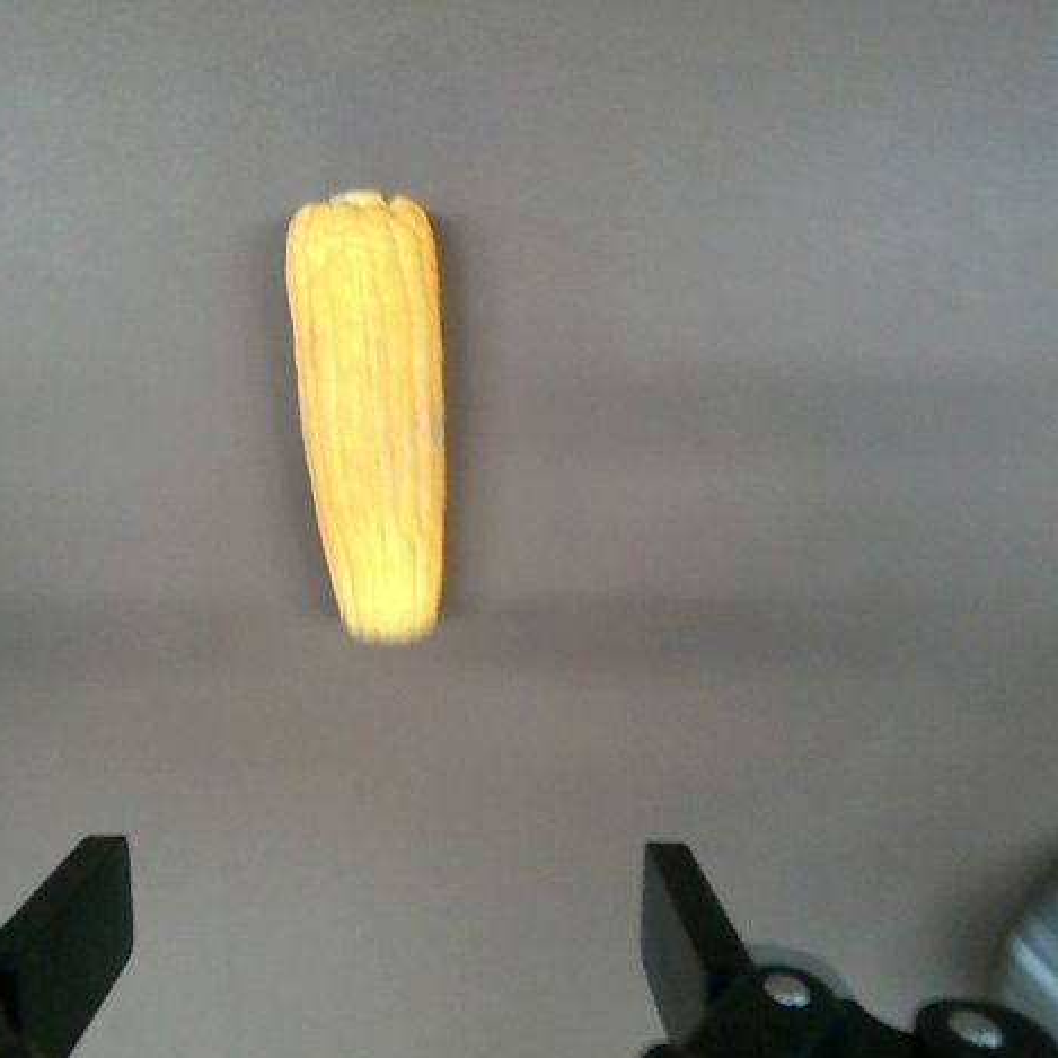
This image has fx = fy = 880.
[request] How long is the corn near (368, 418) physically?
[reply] 157 mm
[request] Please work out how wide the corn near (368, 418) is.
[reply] 49 mm
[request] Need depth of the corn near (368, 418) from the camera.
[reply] 289 mm
